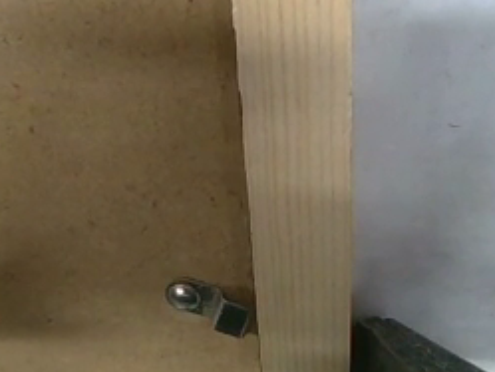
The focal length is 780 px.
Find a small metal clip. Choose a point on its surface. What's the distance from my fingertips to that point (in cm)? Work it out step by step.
Where the fingertips would meet: at (130, 338), depth ≈ 14.9 cm
Small metal clip: at (189, 295), depth ≈ 14.4 cm
Ahead = object depth − fingertip depth = 14.4 − 14.9 = -0.5 cm
Right of the fingertips ≈ 1.1 cm
Down from the fingertips ≈ -0.9 cm
Straight-line distance = √(ahead² + right² + down²) = √((-0.5)² + 1.1² + (-0.9)²) = 1.5 cm
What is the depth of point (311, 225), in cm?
12.4
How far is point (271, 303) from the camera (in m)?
0.13
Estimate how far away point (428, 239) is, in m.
0.14
